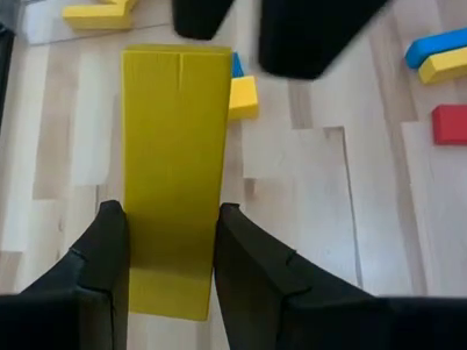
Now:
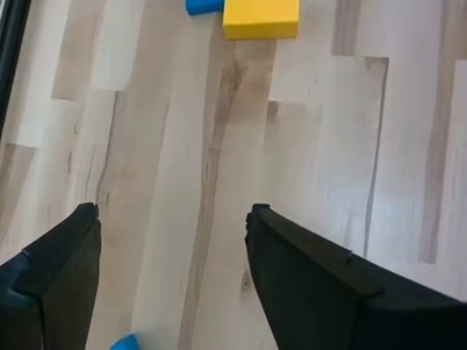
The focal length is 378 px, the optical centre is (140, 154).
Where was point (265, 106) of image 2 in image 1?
[241, 184]
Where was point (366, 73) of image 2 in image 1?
[326, 142]
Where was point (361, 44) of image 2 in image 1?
[317, 117]
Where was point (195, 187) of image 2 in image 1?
hidden
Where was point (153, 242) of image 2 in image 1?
[155, 337]
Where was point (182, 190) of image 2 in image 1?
hidden
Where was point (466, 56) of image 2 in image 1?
[408, 118]
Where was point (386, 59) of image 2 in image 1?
[341, 128]
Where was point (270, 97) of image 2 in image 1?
[244, 174]
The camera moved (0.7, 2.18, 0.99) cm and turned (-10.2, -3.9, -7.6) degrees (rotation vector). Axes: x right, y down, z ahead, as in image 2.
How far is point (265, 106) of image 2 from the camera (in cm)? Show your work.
Same point in image 1: (241, 184)
Lens distortion: small
Corrected for the turn = (241, 184) rotated by (10.2, 3.9, 7.6) degrees = (268, 132)
Disparity in y = 132 − 106 = 26 px
Pixels from centre = 132 − 154 = -22 px
Depth = (focal length × move down − pixels from centre × move ahead) / disparity = (378 × 2.18 − (-22) × 0.99) / 26 = (824.04 − (-21.78)) / 26 = 845.82 / 26 = 32.5 cm
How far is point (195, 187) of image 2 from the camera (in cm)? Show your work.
Same point in image 1: hidden, so can't triangulate
Depth by eye ≈ 33.6 cm
